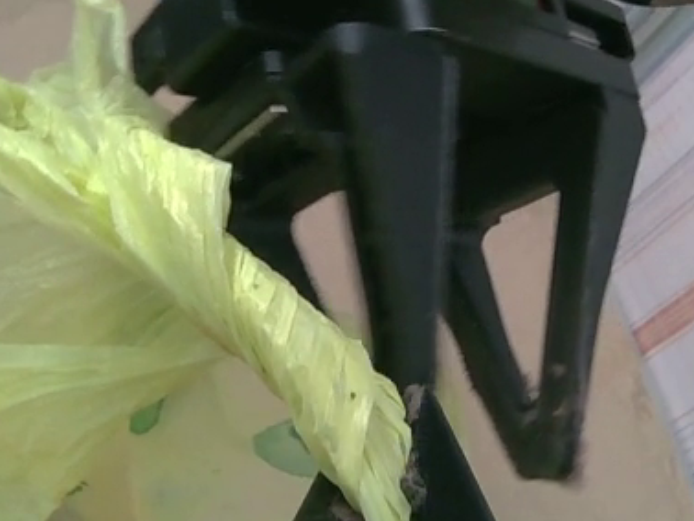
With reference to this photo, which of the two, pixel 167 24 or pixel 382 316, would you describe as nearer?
pixel 382 316

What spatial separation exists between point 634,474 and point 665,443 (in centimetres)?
6.5

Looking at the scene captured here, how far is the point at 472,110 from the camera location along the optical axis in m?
0.146

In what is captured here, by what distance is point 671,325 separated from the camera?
690 mm

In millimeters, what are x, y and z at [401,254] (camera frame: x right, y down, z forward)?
(8, -1, 106)

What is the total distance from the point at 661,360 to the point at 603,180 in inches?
24.38

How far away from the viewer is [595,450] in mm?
559

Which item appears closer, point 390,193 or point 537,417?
point 390,193

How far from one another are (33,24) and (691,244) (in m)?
0.611

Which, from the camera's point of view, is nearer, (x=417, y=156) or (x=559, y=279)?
(x=417, y=156)

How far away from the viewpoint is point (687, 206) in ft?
2.304

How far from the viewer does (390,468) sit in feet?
0.247

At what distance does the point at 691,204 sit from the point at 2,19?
2.067 ft

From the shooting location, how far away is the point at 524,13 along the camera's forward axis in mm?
133

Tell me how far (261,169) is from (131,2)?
531 millimetres

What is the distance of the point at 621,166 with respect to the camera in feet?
0.457

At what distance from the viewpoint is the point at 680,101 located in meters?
0.738

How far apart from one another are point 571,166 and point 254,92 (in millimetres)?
64

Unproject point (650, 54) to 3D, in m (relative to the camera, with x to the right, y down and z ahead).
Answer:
(0.342, -0.232, 0.775)

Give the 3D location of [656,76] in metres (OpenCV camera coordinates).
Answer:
(0.348, -0.207, 0.777)

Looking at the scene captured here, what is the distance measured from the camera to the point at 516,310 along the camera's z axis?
2.028 feet
